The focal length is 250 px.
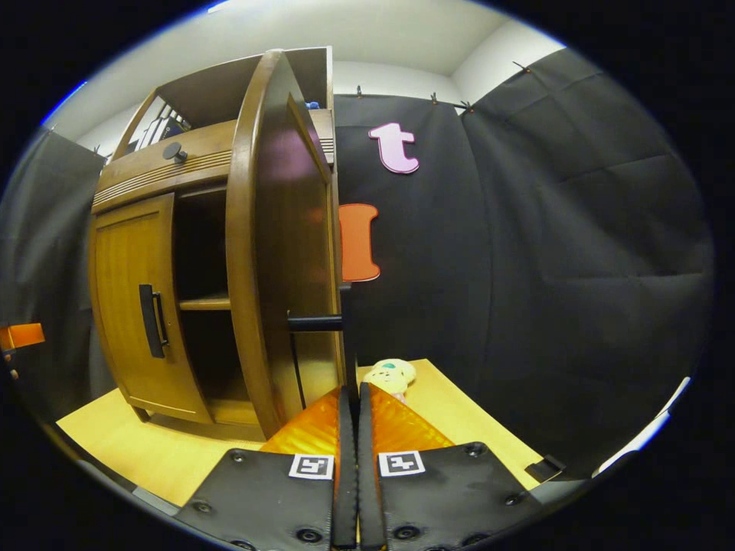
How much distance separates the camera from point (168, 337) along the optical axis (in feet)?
1.090

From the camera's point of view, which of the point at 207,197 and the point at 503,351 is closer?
the point at 207,197

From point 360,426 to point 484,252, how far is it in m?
1.045

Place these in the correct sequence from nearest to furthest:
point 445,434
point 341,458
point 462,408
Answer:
point 341,458, point 445,434, point 462,408

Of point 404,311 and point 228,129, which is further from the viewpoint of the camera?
point 404,311

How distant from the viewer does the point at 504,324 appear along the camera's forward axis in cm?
89.6

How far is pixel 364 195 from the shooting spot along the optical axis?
0.931m

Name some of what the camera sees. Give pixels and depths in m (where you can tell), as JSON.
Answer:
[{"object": "small pale plush toy", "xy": [390, 375], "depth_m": 0.713}, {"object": "inner shelf", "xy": [204, 304], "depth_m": 0.362}, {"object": "shoe cabinet", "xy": [162, 230], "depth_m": 0.321}, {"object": "black cloth wall", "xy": [529, 252], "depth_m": 0.801}, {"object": "light wooden table", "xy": [162, 451]}, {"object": "round knob", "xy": [173, 151], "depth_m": 0.271}]

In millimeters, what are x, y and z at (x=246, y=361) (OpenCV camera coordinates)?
(-64, 53, 112)

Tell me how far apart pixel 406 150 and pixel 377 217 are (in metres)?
0.397

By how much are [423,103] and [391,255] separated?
962mm

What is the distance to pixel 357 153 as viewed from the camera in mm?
914

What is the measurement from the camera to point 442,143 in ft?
3.172

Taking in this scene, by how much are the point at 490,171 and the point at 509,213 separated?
9.83 inches

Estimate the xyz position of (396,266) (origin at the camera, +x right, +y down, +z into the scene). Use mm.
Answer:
(118, -40, 962)

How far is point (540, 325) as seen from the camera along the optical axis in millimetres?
739

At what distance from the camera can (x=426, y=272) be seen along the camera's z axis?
971 millimetres

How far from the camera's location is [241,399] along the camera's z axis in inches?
17.49
